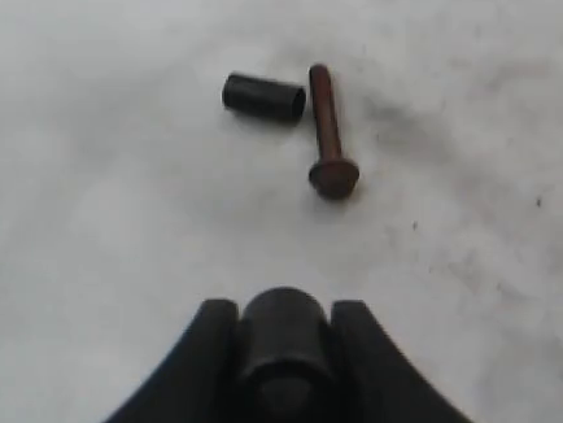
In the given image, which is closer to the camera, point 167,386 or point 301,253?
point 167,386

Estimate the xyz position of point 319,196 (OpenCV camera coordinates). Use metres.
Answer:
(0.016, -0.006, 0.262)

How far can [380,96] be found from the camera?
11.29 inches

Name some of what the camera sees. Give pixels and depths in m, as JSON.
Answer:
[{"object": "copper bolt", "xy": [324, 130], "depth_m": 0.267}, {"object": "black sleeve", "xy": [283, 398], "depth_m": 0.095}]

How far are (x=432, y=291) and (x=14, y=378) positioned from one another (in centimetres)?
15.6

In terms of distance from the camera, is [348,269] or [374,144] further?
[374,144]

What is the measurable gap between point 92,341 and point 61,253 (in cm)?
4.4

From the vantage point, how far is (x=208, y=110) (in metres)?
0.30

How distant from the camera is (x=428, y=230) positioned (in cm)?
24.7

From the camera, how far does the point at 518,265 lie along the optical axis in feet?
0.77

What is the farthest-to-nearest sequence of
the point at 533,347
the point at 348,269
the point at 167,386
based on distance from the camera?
1. the point at 348,269
2. the point at 533,347
3. the point at 167,386

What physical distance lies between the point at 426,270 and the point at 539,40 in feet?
0.43

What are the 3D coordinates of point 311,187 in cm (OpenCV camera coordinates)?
(1.3, -1.0, 26.5)

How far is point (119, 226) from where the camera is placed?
0.27 metres

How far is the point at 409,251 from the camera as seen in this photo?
9.60 inches

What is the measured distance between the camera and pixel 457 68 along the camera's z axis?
289 millimetres

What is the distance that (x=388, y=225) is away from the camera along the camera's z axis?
0.25 metres

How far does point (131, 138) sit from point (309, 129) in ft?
0.27
